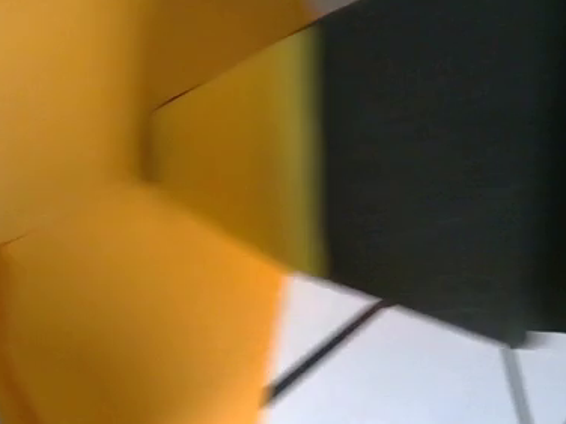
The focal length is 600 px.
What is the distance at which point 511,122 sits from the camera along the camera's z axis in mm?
78

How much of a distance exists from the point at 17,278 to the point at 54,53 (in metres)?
0.04

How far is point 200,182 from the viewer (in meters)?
0.10

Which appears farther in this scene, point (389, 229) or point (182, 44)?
point (182, 44)

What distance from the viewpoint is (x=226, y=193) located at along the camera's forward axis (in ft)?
0.31

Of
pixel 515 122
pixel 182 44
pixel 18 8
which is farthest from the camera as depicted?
pixel 182 44

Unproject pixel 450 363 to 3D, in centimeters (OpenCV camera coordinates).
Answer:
(5.0, 4.5, 17.4)

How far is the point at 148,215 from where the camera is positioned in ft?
0.37

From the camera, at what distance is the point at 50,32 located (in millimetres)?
101

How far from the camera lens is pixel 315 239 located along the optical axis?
0.09 m

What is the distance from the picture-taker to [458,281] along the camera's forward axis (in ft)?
0.27

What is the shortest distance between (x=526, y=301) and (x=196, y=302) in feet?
0.21

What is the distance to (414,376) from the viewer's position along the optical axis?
0.535 ft

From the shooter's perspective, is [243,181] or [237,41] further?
[237,41]

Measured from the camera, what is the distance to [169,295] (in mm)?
114

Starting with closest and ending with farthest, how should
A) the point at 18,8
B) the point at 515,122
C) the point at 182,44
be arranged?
the point at 515,122 < the point at 18,8 < the point at 182,44

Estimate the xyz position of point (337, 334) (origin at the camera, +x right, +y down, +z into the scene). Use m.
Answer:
(0.013, 0.030, 0.144)

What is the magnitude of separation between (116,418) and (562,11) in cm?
9.6

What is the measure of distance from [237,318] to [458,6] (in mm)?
75

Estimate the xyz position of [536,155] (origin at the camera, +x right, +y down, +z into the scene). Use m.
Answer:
(0.033, -0.007, 0.078)

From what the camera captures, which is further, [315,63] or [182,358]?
[182,358]

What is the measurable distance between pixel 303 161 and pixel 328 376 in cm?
7.5

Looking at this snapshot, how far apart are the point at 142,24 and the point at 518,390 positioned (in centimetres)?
16.8
